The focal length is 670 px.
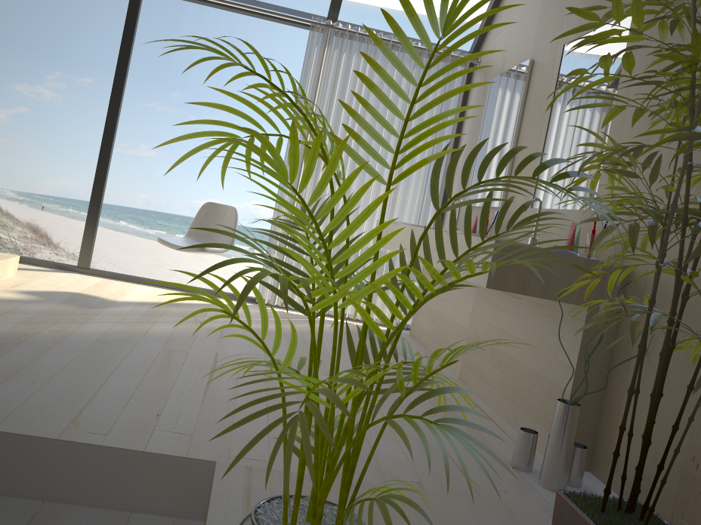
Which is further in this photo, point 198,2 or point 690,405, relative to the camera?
point 198,2

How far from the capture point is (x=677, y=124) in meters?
1.18

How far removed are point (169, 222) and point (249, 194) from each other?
6.07 feet

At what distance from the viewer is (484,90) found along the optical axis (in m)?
4.58

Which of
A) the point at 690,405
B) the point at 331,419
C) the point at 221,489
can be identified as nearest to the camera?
the point at 331,419

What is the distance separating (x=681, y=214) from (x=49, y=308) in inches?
119

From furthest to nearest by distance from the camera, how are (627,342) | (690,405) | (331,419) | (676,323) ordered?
(627,342)
(690,405)
(676,323)
(331,419)

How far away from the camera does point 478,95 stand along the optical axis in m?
4.70

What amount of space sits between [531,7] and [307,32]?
454 inches

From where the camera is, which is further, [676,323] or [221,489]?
[221,489]

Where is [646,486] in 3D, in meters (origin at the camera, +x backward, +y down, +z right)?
(-2.18, 0.71, 0.95)

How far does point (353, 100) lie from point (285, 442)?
12.7 feet

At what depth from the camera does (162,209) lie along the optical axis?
14.6m

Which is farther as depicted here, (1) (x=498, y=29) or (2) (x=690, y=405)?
(1) (x=498, y=29)

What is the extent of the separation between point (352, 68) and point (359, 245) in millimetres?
3926

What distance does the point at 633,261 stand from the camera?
2.46 meters

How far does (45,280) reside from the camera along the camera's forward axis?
13.7ft

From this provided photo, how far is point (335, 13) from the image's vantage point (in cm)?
471

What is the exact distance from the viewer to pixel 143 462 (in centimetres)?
190

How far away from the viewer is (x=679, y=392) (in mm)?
2098

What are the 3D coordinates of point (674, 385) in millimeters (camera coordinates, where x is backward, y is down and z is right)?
(-2126, 387, 1018)

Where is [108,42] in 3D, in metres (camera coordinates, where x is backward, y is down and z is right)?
(-13.81, -4.62, -5.09)

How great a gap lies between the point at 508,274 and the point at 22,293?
2.67 metres
